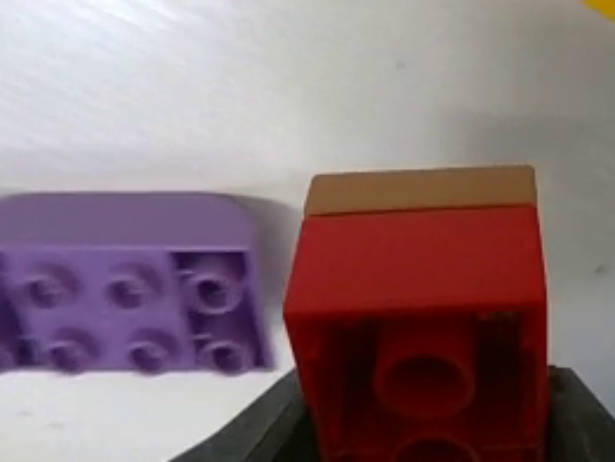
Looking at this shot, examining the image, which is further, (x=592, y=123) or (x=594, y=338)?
(x=594, y=338)

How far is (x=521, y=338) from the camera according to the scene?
11.1 centimetres

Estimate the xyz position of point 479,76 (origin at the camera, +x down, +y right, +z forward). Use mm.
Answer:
(-28, 31, 165)

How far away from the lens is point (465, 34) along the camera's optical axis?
0.161 m

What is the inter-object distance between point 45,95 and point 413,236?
0.091m

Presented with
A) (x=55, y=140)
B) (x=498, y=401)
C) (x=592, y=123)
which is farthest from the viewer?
(x=55, y=140)

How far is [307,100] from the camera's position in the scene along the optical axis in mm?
174

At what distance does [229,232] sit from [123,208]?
0.076 ft

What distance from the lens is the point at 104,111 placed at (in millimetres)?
182

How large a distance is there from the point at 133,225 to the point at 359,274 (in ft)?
0.252

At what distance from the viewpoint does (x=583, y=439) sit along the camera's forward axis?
10.4cm

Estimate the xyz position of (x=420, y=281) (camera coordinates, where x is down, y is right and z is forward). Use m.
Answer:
(0.006, 0.014, 0.111)

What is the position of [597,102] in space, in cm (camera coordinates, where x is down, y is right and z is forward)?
(-2.4, 5.3, 16.4)

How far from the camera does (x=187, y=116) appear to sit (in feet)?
0.589

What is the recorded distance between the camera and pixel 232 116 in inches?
7.01

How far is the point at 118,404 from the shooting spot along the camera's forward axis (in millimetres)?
226

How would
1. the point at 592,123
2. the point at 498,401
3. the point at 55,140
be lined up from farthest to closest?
the point at 55,140
the point at 592,123
the point at 498,401

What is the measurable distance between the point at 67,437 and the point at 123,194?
0.076 metres

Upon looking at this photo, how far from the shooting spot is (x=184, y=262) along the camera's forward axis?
177 mm

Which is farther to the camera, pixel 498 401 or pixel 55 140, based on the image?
pixel 55 140

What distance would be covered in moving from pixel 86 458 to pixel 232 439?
13.9 centimetres

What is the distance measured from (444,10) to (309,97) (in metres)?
0.030
